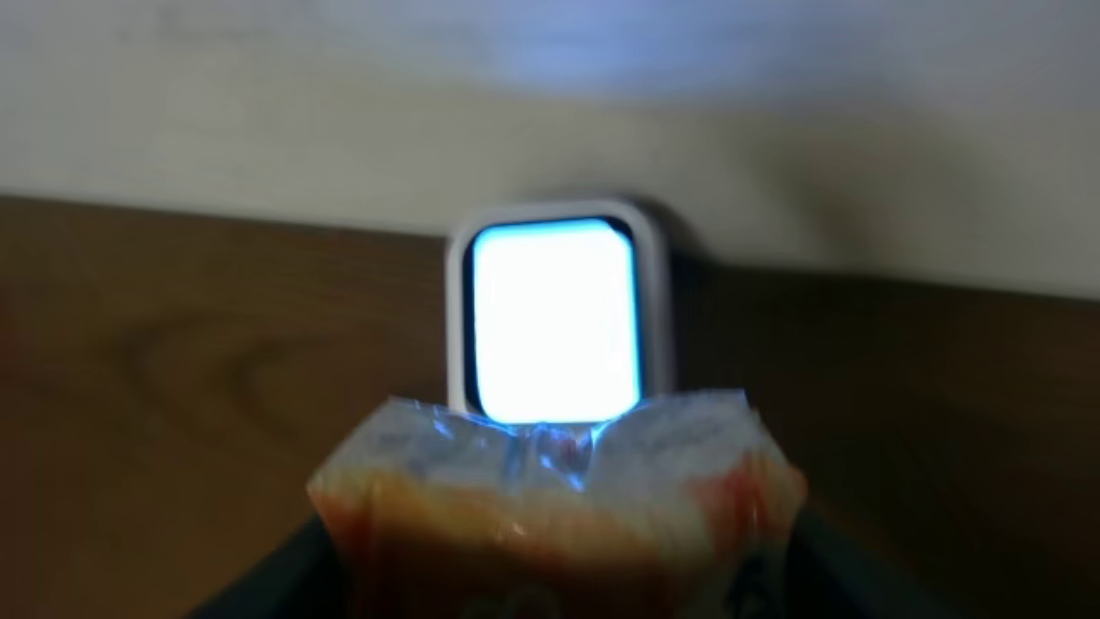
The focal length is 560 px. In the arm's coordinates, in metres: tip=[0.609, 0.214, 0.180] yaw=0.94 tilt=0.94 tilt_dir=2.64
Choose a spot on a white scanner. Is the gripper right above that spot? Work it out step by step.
White scanner: at (554, 318)
Where the gripper would land: (543, 512)
Offset right in the picture ~ -0.013 m
Offset up in the picture ~ 0.084 m
Picture right, in the arm's axes = (cos(yaw), sin(yaw)) = (cos(0.94), sin(0.94)) = (0.590, 0.808)
Picture up, in the arm's axes = (-sin(yaw), cos(yaw)) = (-0.808, 0.590)
Move = offset right * picture right + offset up * picture up = -0.013 * (0.590, 0.808) + 0.084 * (-0.808, 0.590) = (-0.076, 0.039) m
Goal = tip + move = (0.609, 0.214) + (-0.076, 0.039) = (0.533, 0.253) m
Length of the move = sqrt((-0.076)**2 + 0.039**2) = 0.085 m
Lined up (within 0.02 m)? 0.085 >= 0.02, so no
